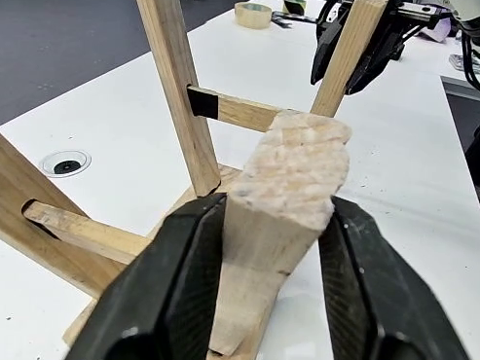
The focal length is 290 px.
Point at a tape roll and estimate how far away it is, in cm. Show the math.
Pixel: (252, 13)
Endpoints: (235, 16), (272, 16)
Apparent size = 272 - 235 = 37 px
Physical size ~ 11.7 cm
Distance = focal length * physical size / apparent size = 290 * 11.7 / 37 = 91.7 cm
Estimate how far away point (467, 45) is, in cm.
33.2
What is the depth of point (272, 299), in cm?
10.8
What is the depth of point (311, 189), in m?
0.081
